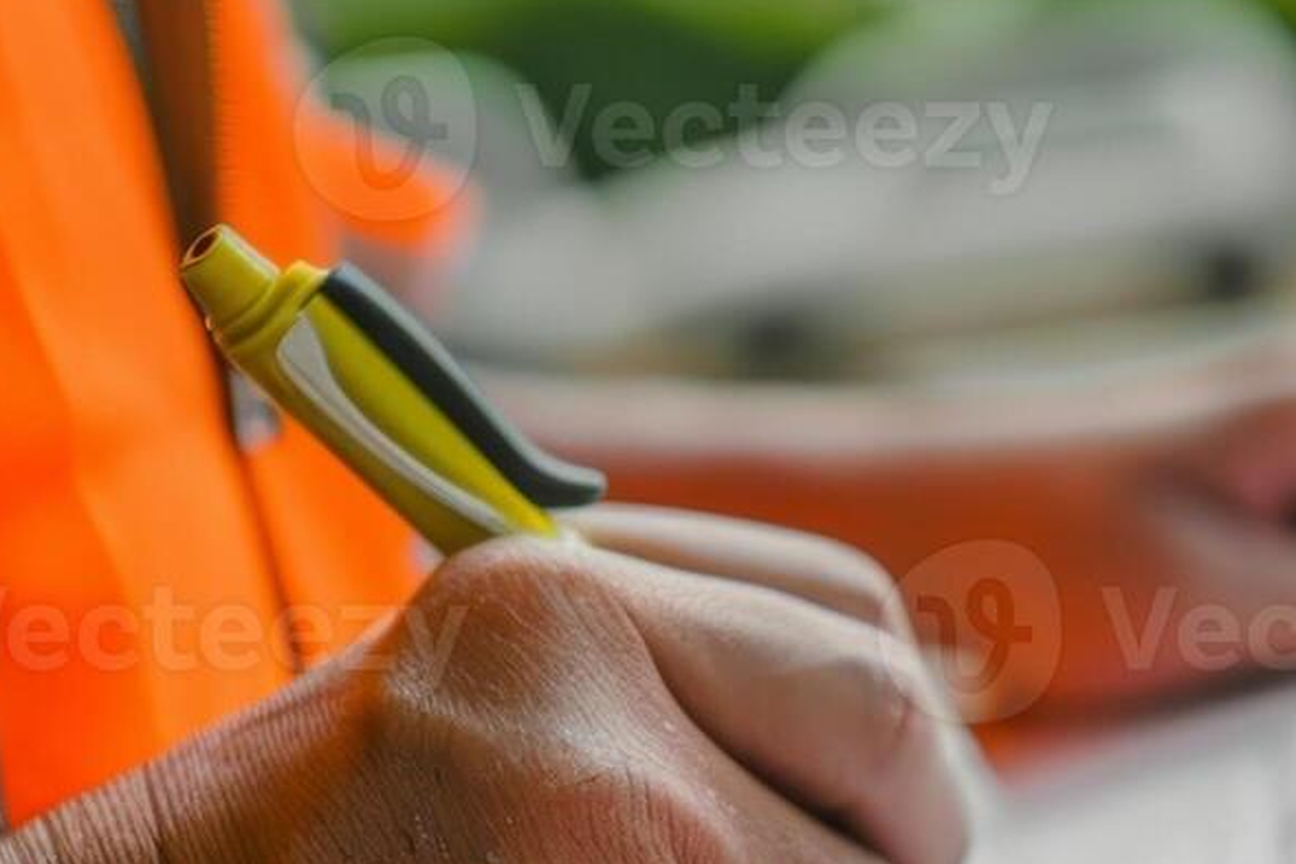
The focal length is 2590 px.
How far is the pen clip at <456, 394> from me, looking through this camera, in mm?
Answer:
299 millimeters
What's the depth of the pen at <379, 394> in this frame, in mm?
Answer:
295 millimeters
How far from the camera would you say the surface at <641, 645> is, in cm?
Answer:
28.9 centimeters
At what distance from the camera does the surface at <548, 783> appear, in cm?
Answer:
27.5 centimeters
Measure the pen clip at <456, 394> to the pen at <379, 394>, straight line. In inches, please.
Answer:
0.4 inches
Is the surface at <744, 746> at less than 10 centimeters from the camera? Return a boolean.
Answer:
False
